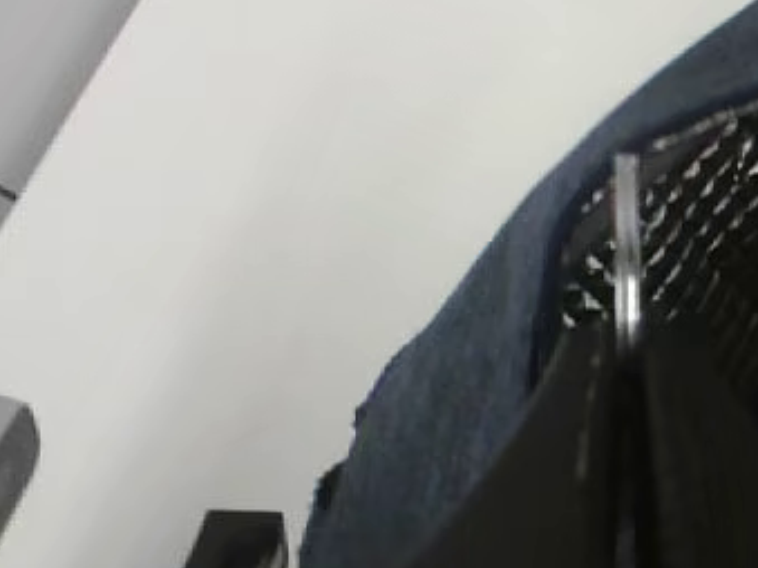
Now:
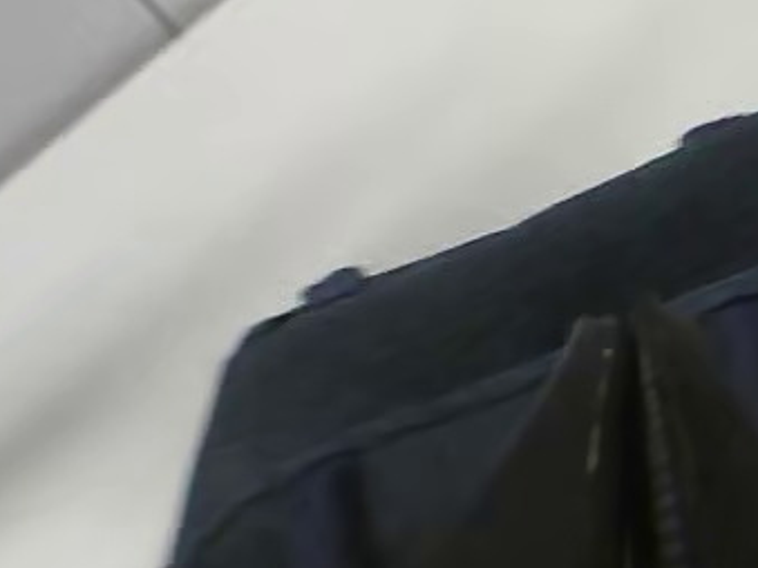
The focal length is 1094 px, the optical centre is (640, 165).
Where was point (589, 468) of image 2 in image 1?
on the gripper
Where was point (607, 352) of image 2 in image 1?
on the gripper
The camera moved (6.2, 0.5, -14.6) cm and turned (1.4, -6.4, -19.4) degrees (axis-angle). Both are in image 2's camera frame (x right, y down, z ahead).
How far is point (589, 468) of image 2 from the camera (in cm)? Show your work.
In image 1: it moves with the camera, so can't triangulate
Depth by eye ≈ 8.7 cm
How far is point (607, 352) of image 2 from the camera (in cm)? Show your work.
In image 1: it moves with the camera, so can't triangulate
Depth by eye ≈ 10.8 cm
